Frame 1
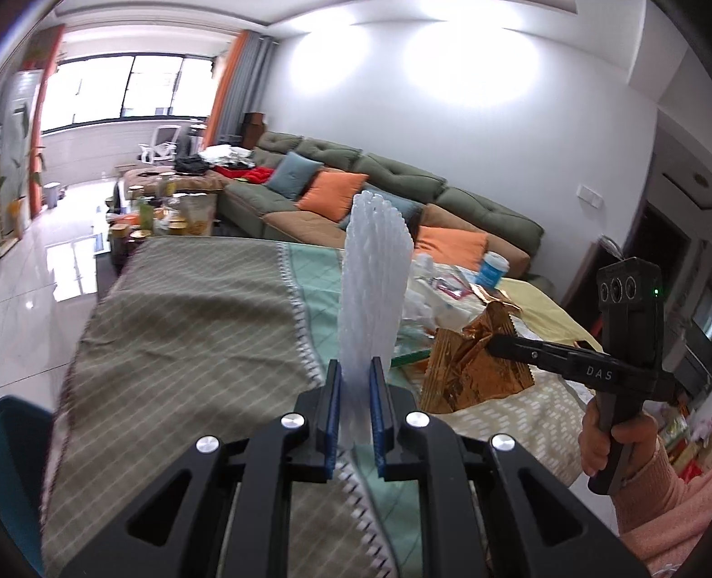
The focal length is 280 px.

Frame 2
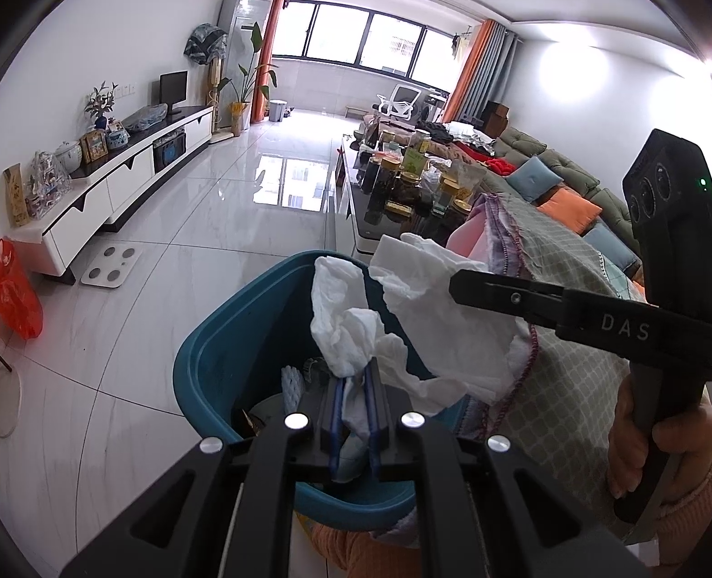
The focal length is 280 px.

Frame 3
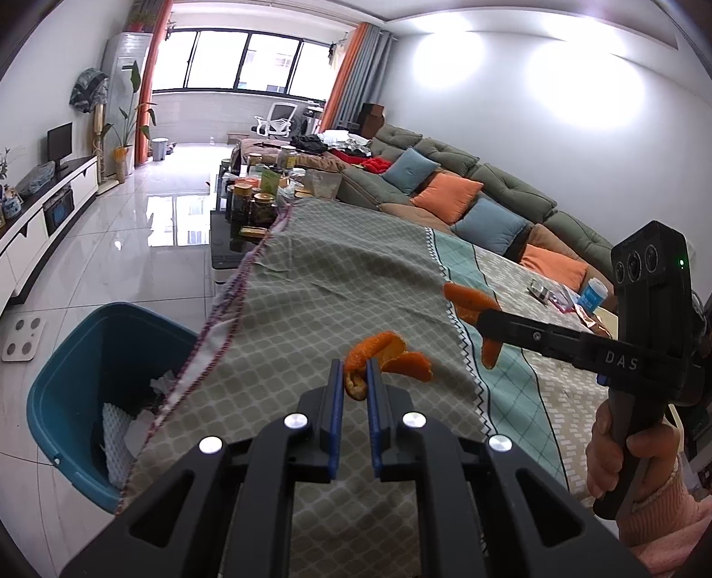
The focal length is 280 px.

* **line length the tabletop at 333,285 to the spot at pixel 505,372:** 193 millimeters
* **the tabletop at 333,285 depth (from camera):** 268 millimeters
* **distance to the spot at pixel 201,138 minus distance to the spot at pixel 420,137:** 1075 millimeters
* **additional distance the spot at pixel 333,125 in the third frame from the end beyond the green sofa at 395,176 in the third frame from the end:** 542 millimeters
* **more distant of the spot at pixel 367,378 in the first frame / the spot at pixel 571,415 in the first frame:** The spot at pixel 571,415 in the first frame
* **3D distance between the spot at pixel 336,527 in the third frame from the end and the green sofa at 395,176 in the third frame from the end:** 1895 millimeters
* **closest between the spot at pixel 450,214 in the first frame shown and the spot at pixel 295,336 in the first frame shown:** The spot at pixel 295,336 in the first frame shown
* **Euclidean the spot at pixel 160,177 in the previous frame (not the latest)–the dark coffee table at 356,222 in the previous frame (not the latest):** 1502 millimeters
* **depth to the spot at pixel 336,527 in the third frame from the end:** 123 millimeters
